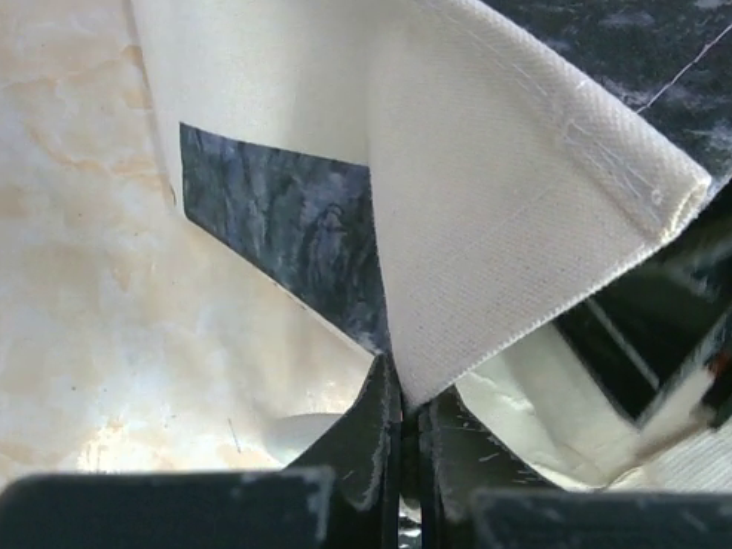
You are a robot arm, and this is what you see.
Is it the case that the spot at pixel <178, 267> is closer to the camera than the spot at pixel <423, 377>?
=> No.
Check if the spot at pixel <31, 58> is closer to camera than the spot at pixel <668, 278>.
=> No.
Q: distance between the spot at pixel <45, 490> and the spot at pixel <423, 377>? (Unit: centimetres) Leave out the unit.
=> 8.7
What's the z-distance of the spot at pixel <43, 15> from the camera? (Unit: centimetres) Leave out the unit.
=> 27.0
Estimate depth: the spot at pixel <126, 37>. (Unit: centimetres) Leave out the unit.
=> 28.5
